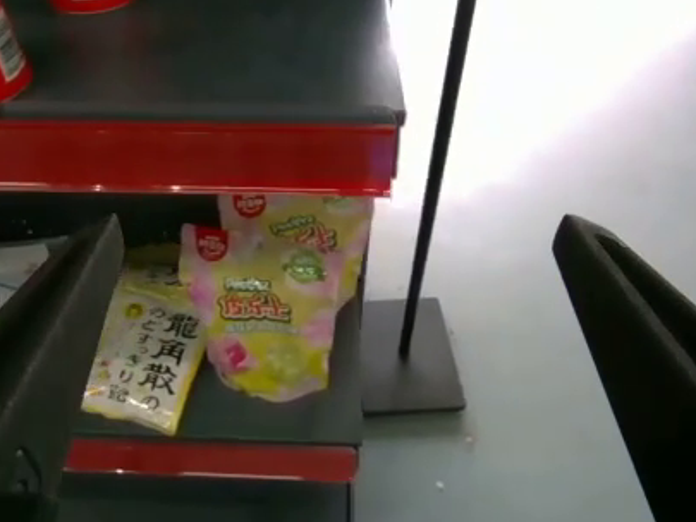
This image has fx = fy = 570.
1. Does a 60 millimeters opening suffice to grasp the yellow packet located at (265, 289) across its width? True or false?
False
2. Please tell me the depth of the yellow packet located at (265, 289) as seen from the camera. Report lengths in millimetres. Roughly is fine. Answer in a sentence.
The camera is 559 millimeters from the yellow packet located at (265, 289).
